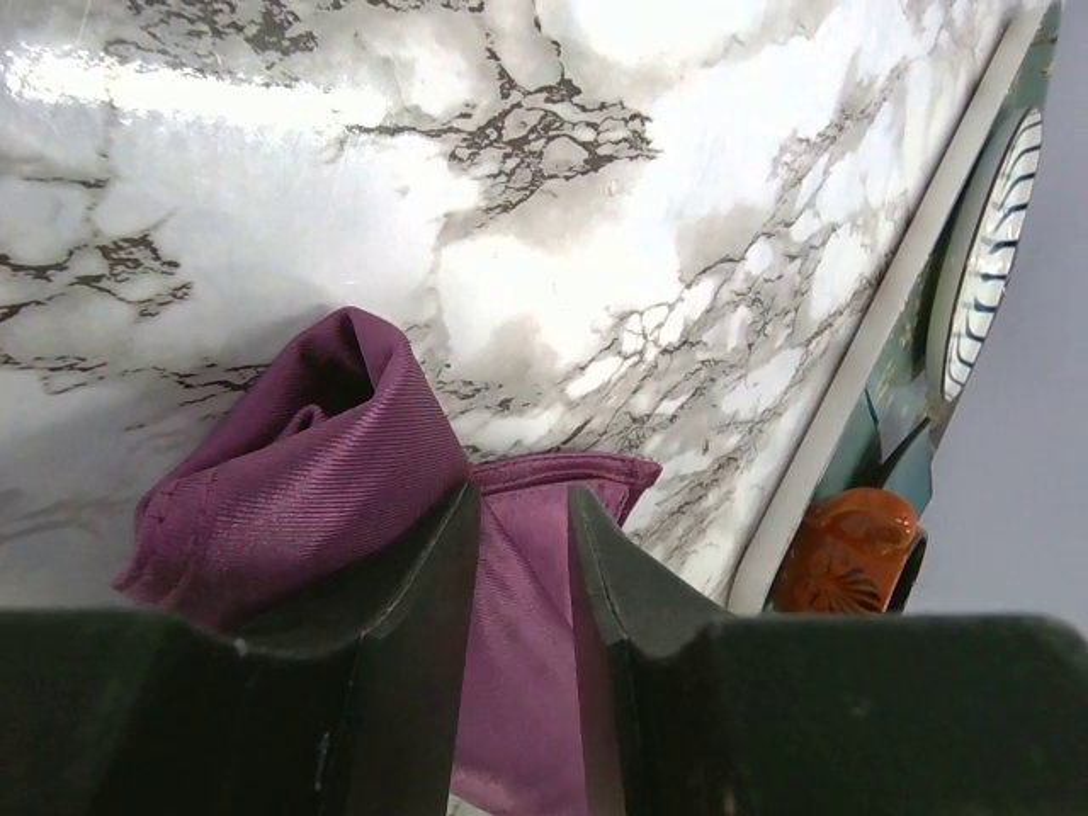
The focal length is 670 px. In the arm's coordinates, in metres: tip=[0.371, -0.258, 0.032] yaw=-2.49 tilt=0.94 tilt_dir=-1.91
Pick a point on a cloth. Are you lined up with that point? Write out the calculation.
Cloth: at (334, 454)
Spot straight below the gripper: (473, 478)
Offset right in the picture ≈ -0.041 m
Offset up in the picture ≈ 0.027 m
Picture right, in the arm's axes = (cos(yaw), sin(yaw)) = (cos(-2.49), sin(-2.49)) = (-0.795, -0.606)
Picture up, in the arm's axes = (-sin(yaw), cos(yaw)) = (0.606, -0.795)
Move = offset right × picture right + offset up × picture up = -0.041 × (-0.795, -0.606) + 0.027 × (0.606, -0.795) = (0.049, 0.003) m
Target = tip + move = (0.371, -0.258) + (0.049, 0.003) = (0.420, -0.255) m
Distance to move = √(0.049² + 0.003²) = 0.049 m
Lined up (within 0.02 m)? 0.049 ≥ 0.02, so no
